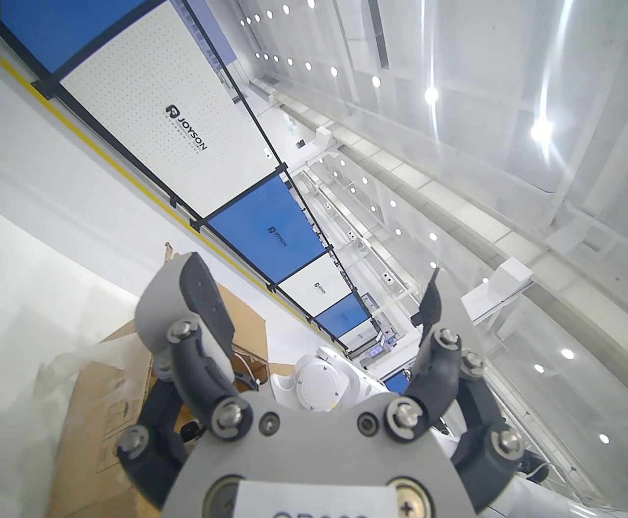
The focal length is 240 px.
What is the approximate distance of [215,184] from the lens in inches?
91.66

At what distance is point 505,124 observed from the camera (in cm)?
472.1

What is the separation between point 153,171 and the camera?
2.025m

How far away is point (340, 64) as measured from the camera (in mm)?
7218

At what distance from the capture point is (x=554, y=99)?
12.172ft

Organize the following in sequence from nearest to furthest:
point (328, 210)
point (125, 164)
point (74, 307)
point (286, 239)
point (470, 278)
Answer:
point (74, 307) → point (125, 164) → point (286, 239) → point (470, 278) → point (328, 210)

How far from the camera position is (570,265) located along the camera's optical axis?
5.163m

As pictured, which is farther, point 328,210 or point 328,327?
point 328,210

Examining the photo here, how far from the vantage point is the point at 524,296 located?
5.630m

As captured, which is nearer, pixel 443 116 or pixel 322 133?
pixel 443 116

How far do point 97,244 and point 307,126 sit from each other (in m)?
8.871

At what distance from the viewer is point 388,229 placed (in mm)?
8439

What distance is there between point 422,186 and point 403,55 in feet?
11.177

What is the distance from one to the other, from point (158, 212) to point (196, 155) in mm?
616

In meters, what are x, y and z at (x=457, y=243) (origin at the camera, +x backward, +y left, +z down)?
(-6.623, -3.901, -0.449)

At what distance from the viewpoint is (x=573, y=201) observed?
15.219 feet

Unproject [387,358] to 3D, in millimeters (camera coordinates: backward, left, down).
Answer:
(-5817, -1695, 2504)

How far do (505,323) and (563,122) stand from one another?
17.302ft

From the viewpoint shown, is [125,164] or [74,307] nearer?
[74,307]

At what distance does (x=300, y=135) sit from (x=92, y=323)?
928.1 centimetres

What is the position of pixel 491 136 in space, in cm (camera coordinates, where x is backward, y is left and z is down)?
(-509.1, -388.6, -278.6)

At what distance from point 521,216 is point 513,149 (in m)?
1.722

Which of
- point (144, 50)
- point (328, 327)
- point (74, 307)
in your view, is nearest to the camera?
point (74, 307)
